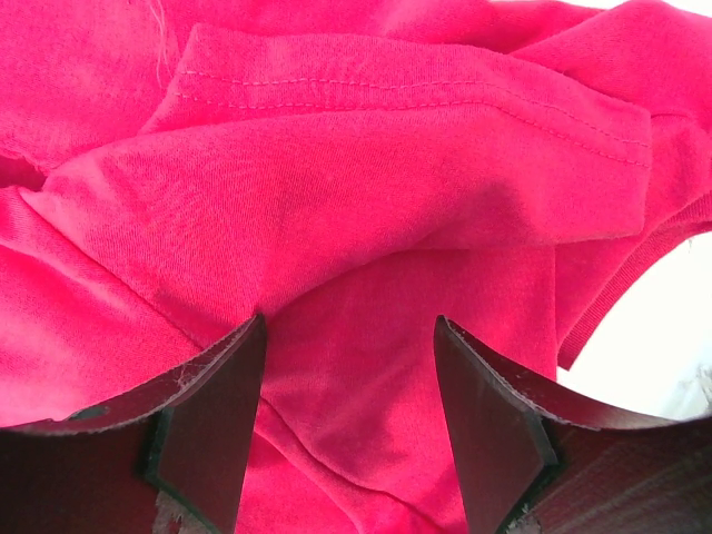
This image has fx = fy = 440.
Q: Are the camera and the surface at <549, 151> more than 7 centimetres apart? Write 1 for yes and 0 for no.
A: 1
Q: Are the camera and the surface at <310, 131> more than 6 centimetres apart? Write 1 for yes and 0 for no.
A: 1
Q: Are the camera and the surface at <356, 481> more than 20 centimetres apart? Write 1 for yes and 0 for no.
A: 0
